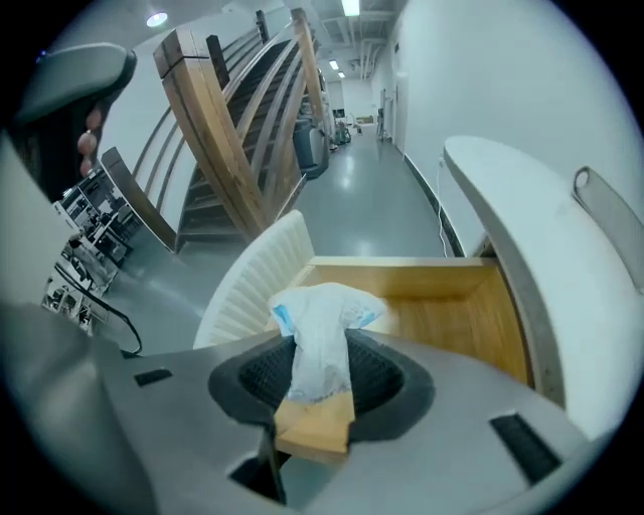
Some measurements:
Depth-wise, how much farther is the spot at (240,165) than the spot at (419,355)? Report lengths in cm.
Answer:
51.9 cm
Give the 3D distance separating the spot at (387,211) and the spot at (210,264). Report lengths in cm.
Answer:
155.7 cm
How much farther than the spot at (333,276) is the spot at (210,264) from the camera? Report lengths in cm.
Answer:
89.4 cm
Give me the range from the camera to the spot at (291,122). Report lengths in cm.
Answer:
120.0 cm
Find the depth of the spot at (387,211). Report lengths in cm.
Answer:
120.0 cm
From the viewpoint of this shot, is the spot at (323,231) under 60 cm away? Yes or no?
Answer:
no
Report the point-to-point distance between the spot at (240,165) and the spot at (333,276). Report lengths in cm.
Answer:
68.4 cm
